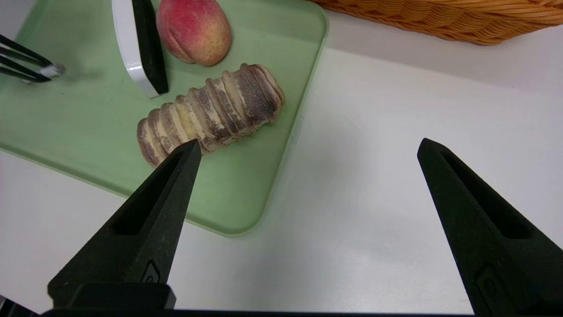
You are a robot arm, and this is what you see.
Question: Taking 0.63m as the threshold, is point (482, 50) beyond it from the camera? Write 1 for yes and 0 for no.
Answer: 0

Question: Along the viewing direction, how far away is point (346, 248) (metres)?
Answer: Close to 0.269m.

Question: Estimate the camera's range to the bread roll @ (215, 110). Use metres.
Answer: 0.269m, roughly.

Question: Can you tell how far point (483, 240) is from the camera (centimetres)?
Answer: Close to 7.4cm.

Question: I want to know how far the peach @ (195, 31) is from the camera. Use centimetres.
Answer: The camera is 27.0cm from the peach @ (195, 31).

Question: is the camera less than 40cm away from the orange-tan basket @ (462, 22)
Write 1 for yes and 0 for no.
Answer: 1

